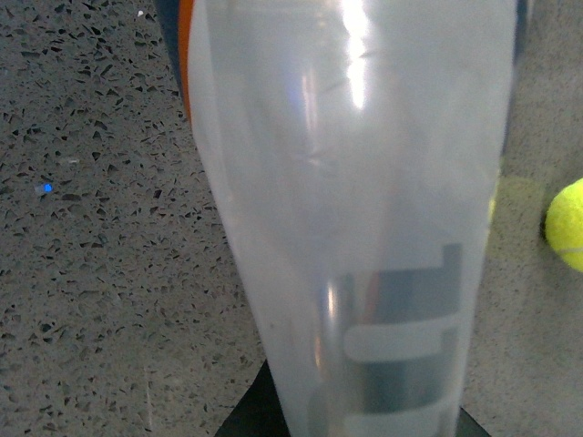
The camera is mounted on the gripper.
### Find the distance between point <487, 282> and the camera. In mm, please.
Point <487, 282> sits about 227 mm away.

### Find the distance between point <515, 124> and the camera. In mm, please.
Point <515, 124> sits about 234 mm away.

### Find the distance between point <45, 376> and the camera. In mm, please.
Point <45, 376> sits about 109 mm away.

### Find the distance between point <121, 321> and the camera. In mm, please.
Point <121, 321> sits about 119 mm away.

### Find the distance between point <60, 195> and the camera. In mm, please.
Point <60, 195> sits about 108 mm away.

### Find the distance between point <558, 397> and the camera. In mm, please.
Point <558, 397> sits about 285 mm away.

